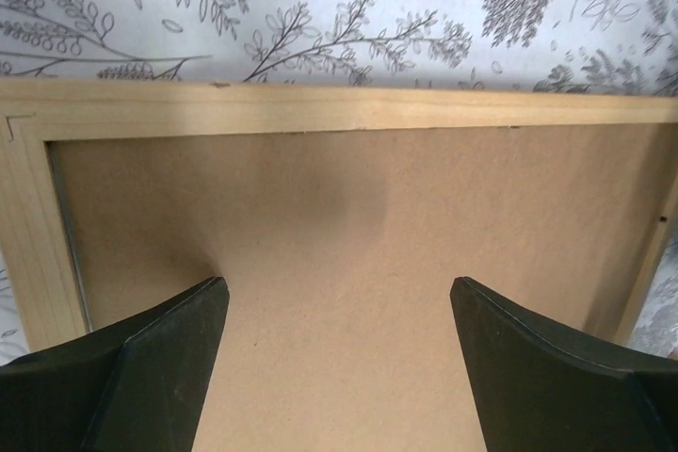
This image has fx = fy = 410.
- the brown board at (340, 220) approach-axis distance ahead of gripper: 3.2 cm.
